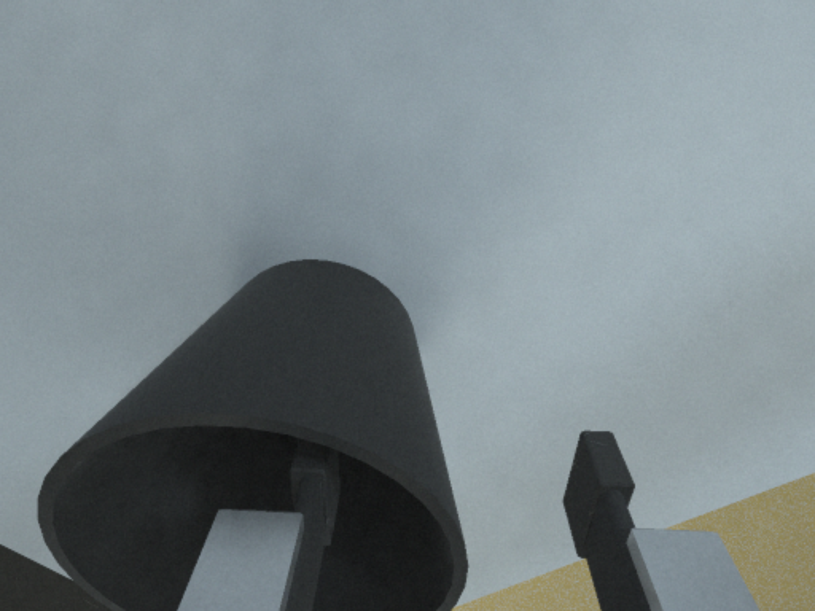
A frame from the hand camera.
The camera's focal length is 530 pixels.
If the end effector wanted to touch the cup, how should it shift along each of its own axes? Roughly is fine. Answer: 3 centimeters left, 3 centimeters up and 1 centimeter back.
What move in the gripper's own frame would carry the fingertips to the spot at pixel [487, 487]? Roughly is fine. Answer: 2 centimeters right, 9 centimeters down and 7 centimeters forward.
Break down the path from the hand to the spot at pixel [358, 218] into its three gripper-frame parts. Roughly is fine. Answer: 3 centimeters left, 3 centimeters up and 6 centimeters forward.
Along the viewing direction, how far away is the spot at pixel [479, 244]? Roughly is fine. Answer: Around 16 centimeters.
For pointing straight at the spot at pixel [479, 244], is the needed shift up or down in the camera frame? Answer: Up.
